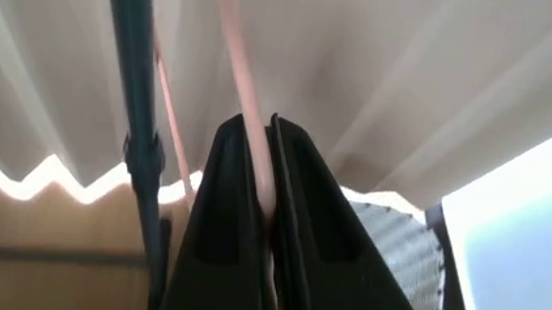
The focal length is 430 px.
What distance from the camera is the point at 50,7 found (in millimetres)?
507

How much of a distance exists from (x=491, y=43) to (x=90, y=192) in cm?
90.7

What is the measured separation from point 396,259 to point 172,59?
0.545 metres

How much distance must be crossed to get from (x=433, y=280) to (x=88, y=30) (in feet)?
2.235

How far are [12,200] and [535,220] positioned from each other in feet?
3.722

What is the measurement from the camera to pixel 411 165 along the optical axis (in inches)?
44.09

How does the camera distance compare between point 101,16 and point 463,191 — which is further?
point 463,191

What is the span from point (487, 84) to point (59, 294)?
1.020 metres

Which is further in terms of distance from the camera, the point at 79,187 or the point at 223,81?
the point at 79,187

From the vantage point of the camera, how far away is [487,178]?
3.218ft

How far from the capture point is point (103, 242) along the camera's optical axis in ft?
3.180

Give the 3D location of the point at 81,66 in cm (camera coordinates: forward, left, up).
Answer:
(61.7, 29.6, 13.6)

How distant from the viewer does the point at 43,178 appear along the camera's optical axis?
97.5 cm

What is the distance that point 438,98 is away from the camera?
932 mm

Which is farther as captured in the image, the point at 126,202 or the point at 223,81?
the point at 126,202

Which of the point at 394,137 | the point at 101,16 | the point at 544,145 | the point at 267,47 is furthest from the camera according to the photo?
the point at 394,137

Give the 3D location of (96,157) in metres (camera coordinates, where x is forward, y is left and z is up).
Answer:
(0.933, 0.411, -0.007)

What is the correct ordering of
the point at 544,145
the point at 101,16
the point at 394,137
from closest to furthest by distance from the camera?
the point at 101,16 < the point at 544,145 < the point at 394,137

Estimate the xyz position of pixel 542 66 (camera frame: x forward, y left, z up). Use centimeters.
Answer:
(78.8, -46.3, 15.6)

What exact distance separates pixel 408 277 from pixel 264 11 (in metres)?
0.538

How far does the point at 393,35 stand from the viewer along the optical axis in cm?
69.7

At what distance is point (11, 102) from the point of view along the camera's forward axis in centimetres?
67.9

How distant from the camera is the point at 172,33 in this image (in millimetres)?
600
